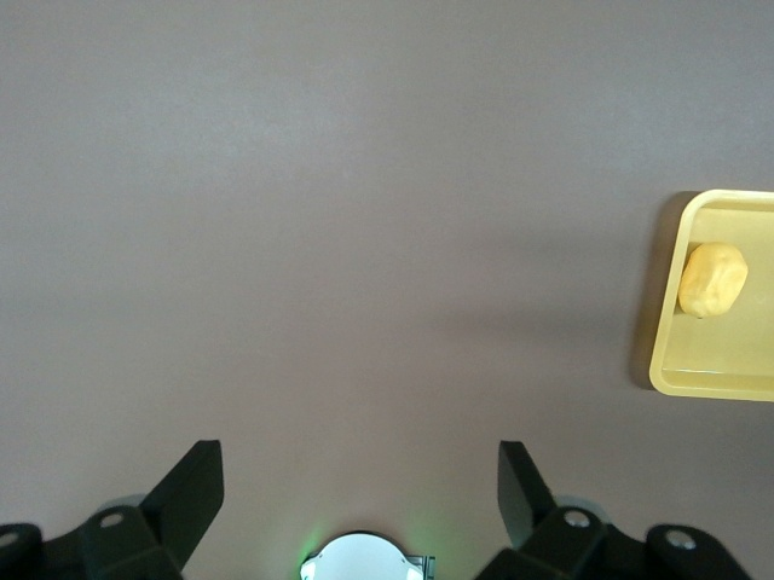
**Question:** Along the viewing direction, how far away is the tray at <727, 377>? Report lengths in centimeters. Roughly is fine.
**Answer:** 60 centimeters

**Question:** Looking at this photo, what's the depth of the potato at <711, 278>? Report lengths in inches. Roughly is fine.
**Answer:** 21 inches

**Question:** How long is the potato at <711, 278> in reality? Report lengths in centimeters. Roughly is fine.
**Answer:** 9 centimeters

